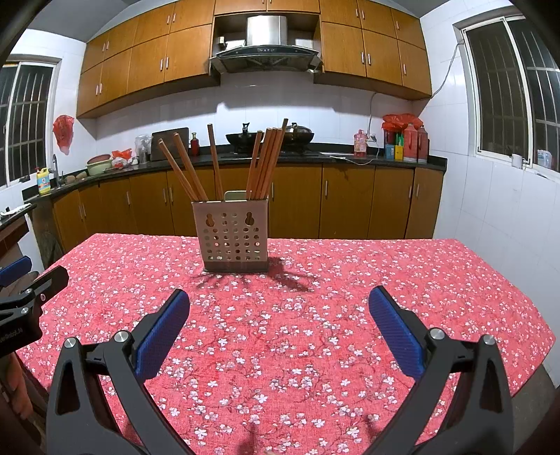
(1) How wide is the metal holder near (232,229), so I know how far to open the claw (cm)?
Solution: 12.8cm.
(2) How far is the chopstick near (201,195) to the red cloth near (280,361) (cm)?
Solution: 27.4cm.
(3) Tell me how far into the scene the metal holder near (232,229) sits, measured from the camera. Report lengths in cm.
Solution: 36.9cm.
